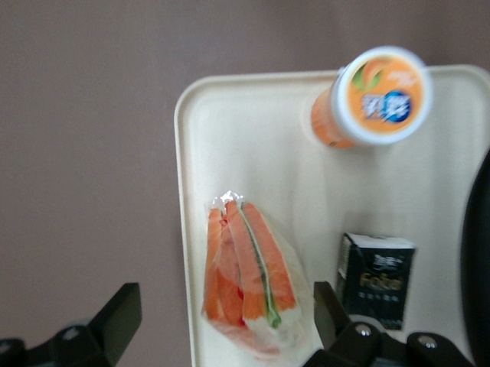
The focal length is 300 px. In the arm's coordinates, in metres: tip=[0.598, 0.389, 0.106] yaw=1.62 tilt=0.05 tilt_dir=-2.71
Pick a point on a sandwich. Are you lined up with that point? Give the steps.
Sandwich: at (249, 287)
Where the gripper would land: (233, 268)
Gap right in the picture ≈ 0.010 m
Gap up in the picture ≈ -0.006 m
Picture right, in the arm's axes = (cos(yaw), sin(yaw)) = (cos(1.62), sin(1.62)) = (-0.049, 0.999)
Picture up, in the arm's axes = (-sin(yaw), cos(yaw)) = (-0.999, -0.049)
Move = gap right × picture right + gap up × picture up = 0.010 × (-0.049, 0.999) + (-0.006) × (-0.999, -0.049) = (0.006, 0.010) m
Target = tip + move = (0.598, 0.389) + (0.006, 0.010) = (0.604, 0.399) m
Length of the move = √(0.006² + 0.010²) = 0.012 m
Lined up (within 0.02 m)? 0.012 < 0.02, so yes
